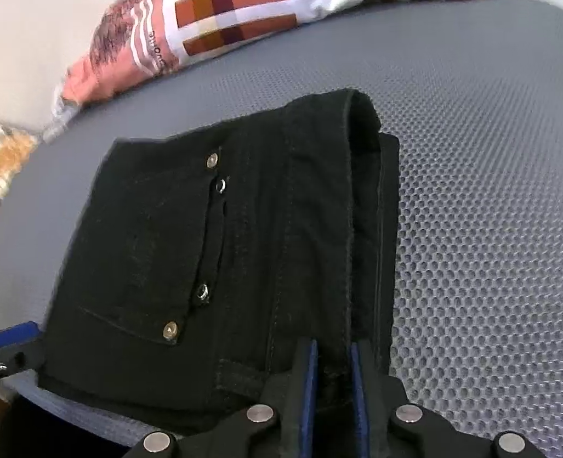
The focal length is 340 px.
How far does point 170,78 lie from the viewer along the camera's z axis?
19.45 inches

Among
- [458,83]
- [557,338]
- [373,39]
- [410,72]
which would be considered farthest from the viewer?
[373,39]

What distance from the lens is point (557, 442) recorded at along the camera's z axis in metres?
0.090

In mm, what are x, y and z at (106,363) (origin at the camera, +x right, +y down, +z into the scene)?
(-108, 76, 171)

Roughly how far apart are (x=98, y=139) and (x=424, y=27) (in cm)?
48.7

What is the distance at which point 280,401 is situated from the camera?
0.263ft

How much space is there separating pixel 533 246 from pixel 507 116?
0.118 metres

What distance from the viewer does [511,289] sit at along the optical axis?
0.472 ft

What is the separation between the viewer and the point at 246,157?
0.586ft

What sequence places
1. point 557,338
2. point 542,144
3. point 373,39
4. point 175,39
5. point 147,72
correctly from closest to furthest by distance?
point 557,338
point 542,144
point 373,39
point 175,39
point 147,72

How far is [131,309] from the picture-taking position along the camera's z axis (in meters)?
0.184

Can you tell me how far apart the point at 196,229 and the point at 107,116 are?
18.86 inches

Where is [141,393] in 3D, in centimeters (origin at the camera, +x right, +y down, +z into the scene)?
(-7.5, 8.1, 14.8)

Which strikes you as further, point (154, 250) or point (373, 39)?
point (373, 39)

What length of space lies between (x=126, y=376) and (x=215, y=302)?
2.83 inches

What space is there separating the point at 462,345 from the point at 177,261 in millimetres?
156

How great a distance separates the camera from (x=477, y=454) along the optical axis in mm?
52

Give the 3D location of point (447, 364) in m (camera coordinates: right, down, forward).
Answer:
(0.078, 0.064, 0.137)

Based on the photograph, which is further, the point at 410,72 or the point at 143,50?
the point at 143,50

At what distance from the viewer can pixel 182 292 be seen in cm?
16.9

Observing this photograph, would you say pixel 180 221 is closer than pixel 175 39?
Yes

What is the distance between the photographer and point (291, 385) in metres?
0.084

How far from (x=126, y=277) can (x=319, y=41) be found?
0.355 m
